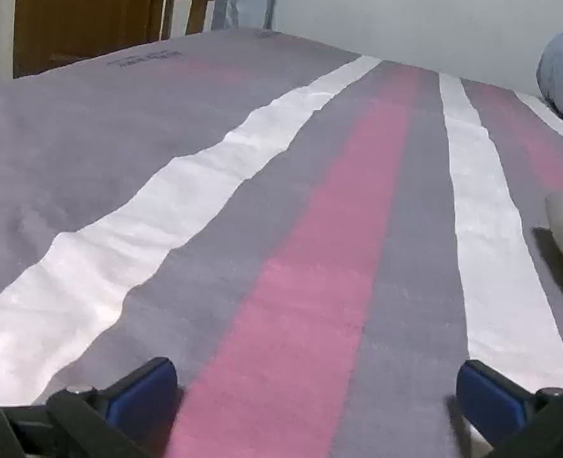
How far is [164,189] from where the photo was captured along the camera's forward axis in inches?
11.83

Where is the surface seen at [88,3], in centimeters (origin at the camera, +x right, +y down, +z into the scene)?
(-85.0, -97.6, 176.6)

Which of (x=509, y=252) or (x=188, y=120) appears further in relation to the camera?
(x=188, y=120)

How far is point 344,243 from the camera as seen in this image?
26.6cm

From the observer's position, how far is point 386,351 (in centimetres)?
18.7

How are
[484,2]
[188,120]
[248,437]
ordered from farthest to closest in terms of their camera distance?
[484,2], [188,120], [248,437]

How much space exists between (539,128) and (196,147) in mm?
586

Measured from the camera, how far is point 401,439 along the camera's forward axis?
14.5 centimetres

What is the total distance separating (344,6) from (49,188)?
62.24 inches

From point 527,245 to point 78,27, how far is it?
81.56 inches

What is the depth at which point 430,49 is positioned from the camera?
62.45 inches

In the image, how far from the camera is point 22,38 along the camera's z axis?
1.907m

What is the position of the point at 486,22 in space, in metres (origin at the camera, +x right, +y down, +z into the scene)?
(0.730, -0.767, 1.500)

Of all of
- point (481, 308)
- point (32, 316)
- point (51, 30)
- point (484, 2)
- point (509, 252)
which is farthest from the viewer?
point (51, 30)

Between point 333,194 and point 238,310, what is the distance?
0.482ft

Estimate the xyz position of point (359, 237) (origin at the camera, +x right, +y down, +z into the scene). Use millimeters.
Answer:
(46, 5, 275)

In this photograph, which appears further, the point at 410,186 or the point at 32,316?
the point at 410,186

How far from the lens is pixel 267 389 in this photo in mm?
163

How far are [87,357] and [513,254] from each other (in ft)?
0.831

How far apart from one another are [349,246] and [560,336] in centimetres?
12.6

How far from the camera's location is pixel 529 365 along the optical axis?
18.5cm

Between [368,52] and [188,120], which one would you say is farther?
[368,52]

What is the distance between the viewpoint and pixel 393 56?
1.627 meters
